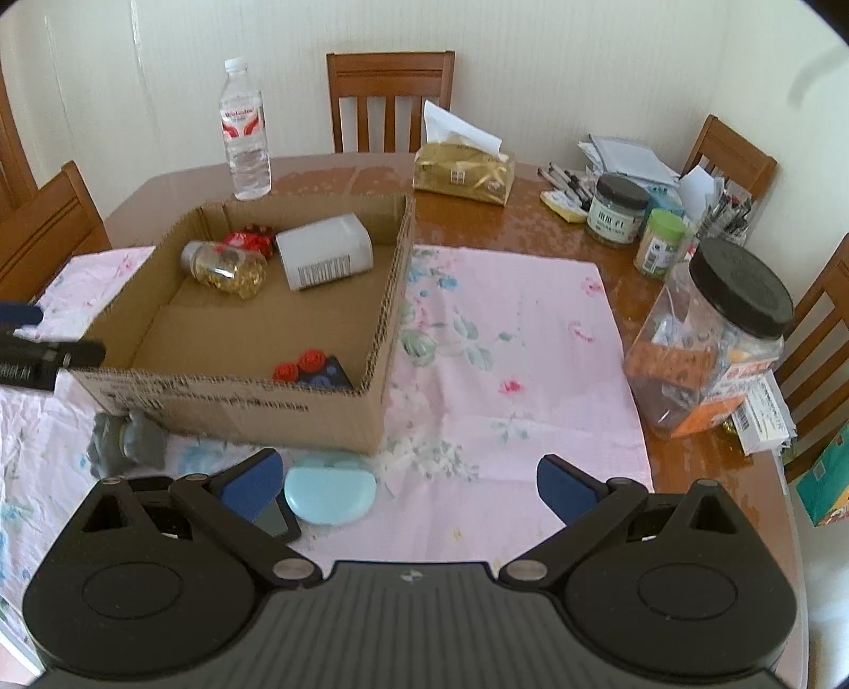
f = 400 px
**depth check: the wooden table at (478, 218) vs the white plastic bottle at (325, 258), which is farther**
wooden table

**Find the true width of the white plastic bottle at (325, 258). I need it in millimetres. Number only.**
82

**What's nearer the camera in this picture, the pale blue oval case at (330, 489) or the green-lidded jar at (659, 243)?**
pale blue oval case

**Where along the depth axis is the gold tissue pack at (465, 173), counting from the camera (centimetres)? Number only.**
47.2

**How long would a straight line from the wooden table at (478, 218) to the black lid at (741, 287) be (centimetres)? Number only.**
34.4

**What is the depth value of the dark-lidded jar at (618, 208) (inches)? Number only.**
15.7

